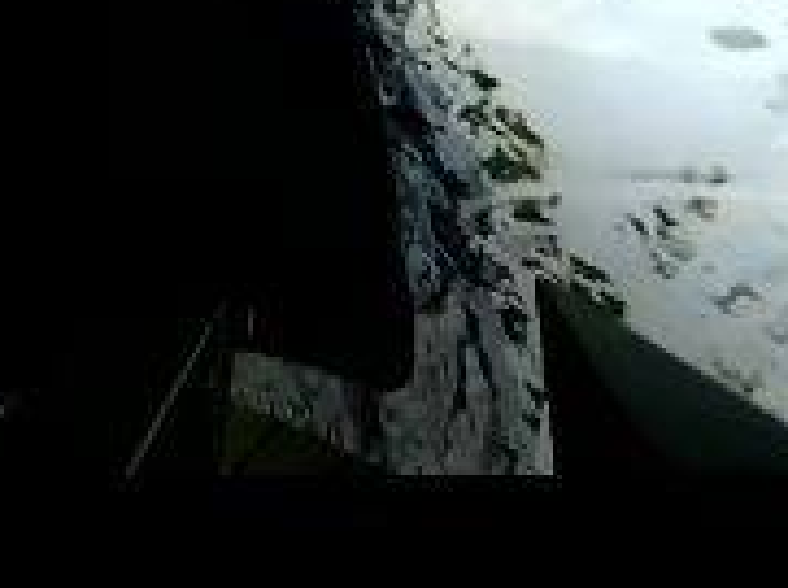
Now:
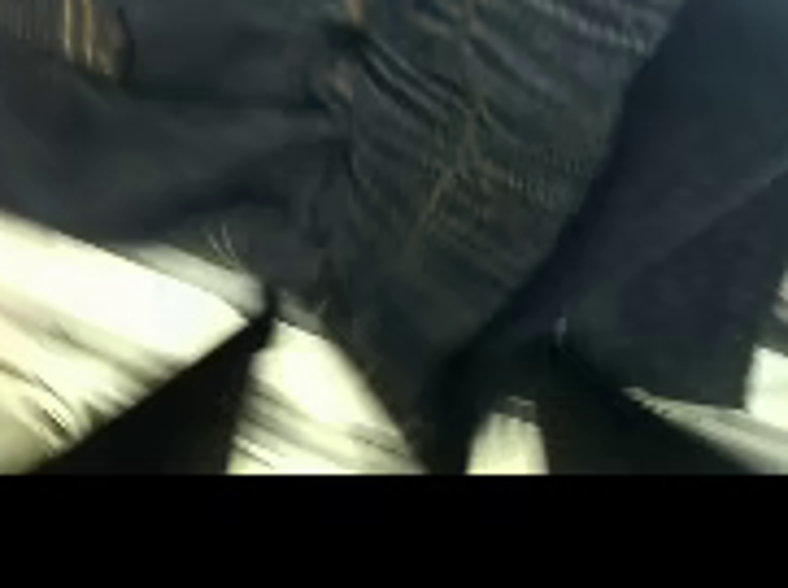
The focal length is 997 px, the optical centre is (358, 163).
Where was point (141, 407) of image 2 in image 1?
on the gripper
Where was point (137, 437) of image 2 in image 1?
on the gripper
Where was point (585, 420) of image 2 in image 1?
on the gripper
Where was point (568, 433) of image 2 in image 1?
on the gripper
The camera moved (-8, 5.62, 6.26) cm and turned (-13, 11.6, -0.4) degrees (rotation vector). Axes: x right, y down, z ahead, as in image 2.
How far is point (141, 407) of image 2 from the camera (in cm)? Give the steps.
Same point in image 1: it moves with the camera, so can't triangulate
Estimated depth: about 11.7 cm
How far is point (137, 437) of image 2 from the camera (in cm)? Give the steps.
Same point in image 1: it moves with the camera, so can't triangulate
Estimated depth: about 10.9 cm
